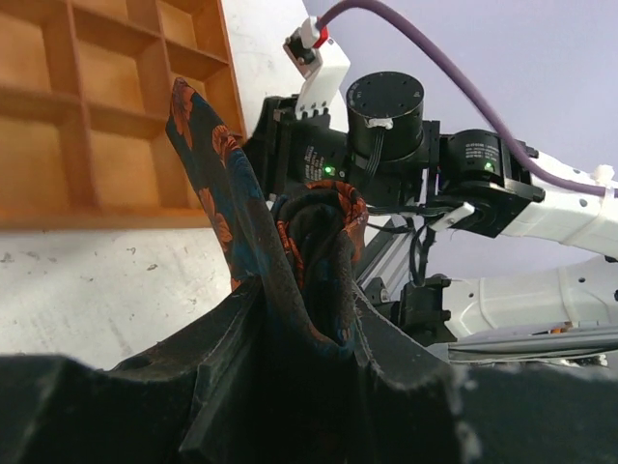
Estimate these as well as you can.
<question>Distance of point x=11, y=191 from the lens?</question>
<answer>30.3 cm.</answer>
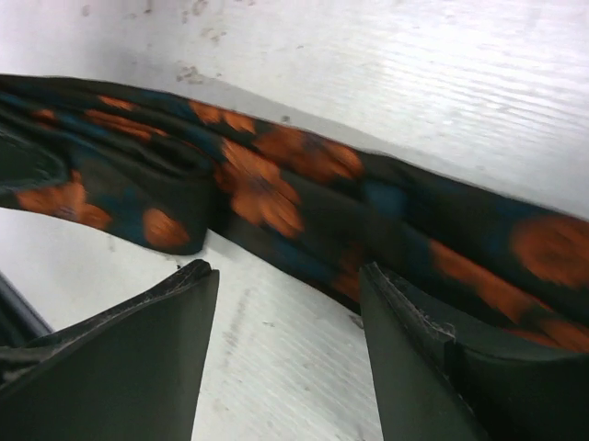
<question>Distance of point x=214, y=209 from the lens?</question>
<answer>17.8 cm.</answer>
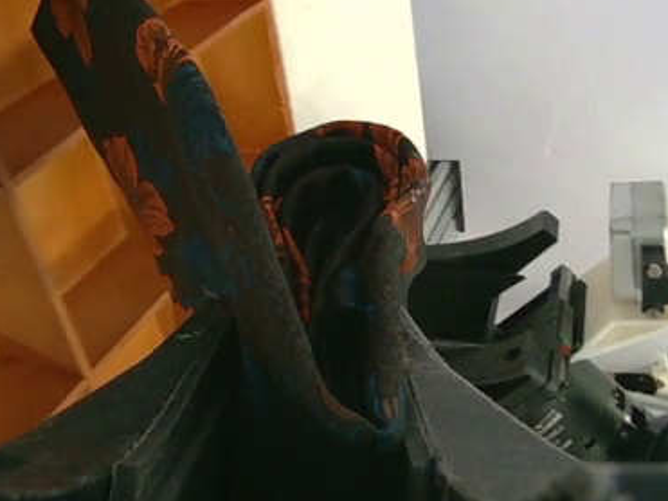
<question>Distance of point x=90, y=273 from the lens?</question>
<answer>34.5 cm.</answer>
